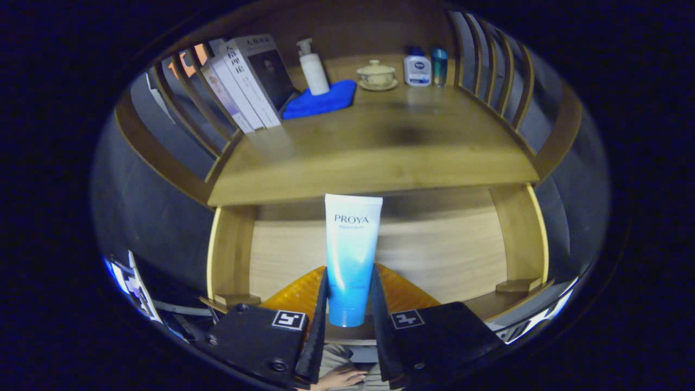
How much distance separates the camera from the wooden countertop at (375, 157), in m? ~0.205 meters
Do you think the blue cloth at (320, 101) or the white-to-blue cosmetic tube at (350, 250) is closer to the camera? The white-to-blue cosmetic tube
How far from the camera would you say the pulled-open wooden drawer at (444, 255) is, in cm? ~24.4 centimeters
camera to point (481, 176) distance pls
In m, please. ~0.164 meters
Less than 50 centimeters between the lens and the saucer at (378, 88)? Yep
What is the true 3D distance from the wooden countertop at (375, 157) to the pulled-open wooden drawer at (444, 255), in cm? ~20.9 centimeters
